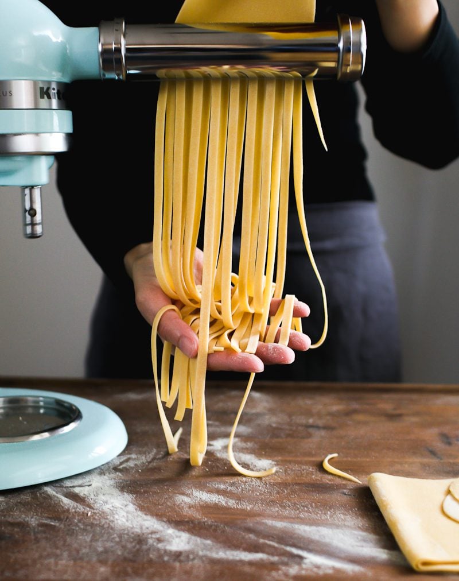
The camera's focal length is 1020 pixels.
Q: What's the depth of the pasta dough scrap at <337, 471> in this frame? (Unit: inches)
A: It's roughly 33.6 in from the lens.
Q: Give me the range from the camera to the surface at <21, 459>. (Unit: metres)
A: It's about 0.829 m away.
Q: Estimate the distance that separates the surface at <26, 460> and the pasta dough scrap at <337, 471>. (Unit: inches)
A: About 10.1 in, straight-line.
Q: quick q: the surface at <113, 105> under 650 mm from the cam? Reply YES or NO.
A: NO
